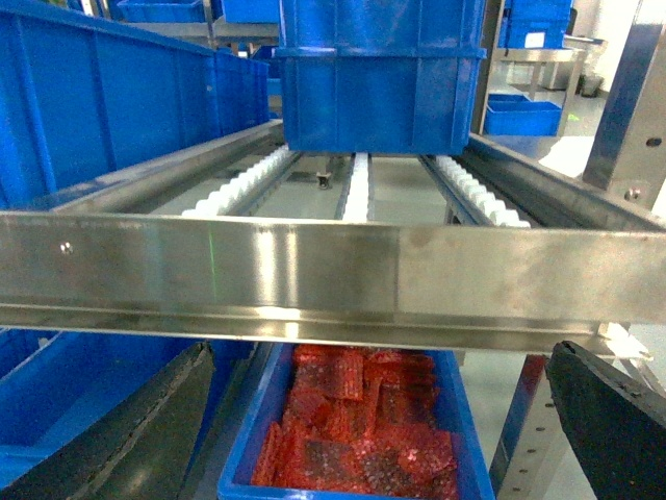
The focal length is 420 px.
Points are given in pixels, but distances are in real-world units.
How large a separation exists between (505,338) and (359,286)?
11.8 centimetres

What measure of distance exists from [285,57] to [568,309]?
0.600 meters

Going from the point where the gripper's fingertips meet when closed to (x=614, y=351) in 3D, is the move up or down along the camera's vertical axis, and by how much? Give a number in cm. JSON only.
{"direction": "down", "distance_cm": 4.5}

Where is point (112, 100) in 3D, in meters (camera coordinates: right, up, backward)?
(-0.252, 0.176, -0.461)

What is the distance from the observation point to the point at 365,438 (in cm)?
70.4

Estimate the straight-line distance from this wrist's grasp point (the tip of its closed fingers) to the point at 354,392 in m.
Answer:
0.738

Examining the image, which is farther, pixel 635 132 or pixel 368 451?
pixel 368 451

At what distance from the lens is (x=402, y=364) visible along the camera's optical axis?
0.872m

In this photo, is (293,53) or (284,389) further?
(284,389)

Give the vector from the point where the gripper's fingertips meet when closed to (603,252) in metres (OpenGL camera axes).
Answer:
(0.167, 0.027, -0.178)

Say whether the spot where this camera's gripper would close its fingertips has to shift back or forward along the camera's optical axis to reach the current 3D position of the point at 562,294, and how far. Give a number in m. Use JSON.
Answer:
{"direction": "forward", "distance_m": 0.189}

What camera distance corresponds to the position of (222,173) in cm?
71.8

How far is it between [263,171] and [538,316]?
1.443 ft

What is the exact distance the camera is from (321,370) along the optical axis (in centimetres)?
86.0

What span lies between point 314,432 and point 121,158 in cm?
51.7

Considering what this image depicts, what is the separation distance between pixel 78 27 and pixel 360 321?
14.78 inches

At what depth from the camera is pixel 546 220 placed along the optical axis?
46.8 cm

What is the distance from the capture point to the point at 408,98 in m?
0.705

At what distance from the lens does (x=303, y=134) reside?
0.752 metres

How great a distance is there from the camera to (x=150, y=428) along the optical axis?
0.072 m

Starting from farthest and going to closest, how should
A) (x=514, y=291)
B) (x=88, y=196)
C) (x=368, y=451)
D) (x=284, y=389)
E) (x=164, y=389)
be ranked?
(x=284, y=389)
(x=368, y=451)
(x=88, y=196)
(x=514, y=291)
(x=164, y=389)

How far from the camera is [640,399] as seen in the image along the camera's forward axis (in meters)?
0.086

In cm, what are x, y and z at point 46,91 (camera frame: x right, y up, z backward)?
(-25.7, 14.7, -36.4)

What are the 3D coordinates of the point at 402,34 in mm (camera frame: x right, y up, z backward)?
(99, 362, -671)

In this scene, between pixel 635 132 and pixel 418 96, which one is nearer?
pixel 635 132

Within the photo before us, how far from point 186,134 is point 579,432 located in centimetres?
69.3

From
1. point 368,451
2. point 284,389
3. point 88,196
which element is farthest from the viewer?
point 284,389
